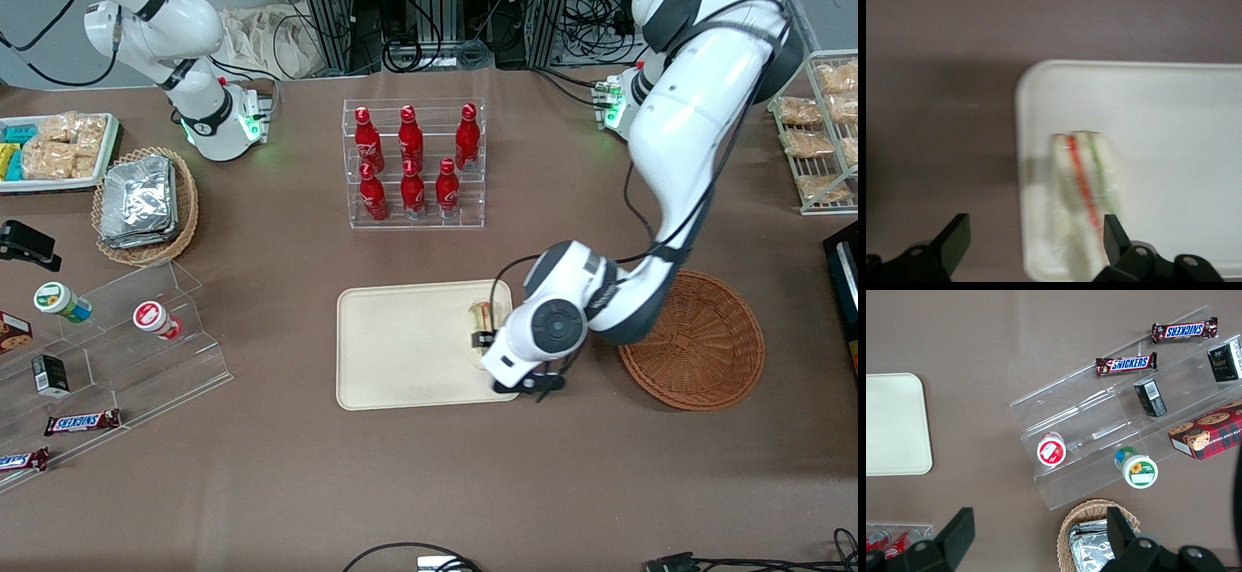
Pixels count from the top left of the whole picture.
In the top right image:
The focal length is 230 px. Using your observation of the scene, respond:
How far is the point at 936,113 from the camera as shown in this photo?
21.7 centimetres

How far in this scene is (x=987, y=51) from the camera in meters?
0.199

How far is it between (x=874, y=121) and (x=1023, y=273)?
0.811 ft

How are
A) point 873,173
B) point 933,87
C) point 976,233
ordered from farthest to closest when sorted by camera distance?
point 976,233, point 873,173, point 933,87

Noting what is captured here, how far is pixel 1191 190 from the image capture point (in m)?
0.260

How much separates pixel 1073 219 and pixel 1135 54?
171 millimetres

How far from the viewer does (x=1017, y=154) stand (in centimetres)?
23.7

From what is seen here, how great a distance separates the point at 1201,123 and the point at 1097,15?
0.487ft

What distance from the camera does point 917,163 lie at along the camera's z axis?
23.6cm

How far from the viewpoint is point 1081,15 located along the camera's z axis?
0.192 metres

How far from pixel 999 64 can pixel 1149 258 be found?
18.4 cm

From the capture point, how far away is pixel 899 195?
24.9cm

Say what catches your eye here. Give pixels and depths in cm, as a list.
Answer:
- wrapped sandwich (1083, 195): 22.5 cm

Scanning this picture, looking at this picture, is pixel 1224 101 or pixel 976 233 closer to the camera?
pixel 1224 101

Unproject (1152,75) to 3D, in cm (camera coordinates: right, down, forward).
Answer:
(9.0, -6.4, 21.2)

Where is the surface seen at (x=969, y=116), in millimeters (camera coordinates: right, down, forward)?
(-84, -27, 220)

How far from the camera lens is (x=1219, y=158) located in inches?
9.73

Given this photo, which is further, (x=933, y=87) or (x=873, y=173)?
(x=873, y=173)
